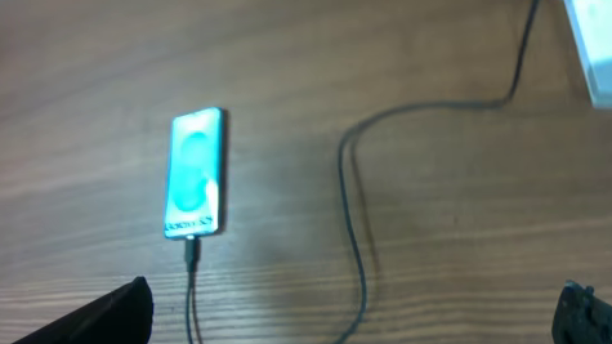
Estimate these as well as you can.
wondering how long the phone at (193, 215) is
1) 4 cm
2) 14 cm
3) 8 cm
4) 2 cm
2)

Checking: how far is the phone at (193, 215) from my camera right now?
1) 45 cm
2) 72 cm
1)

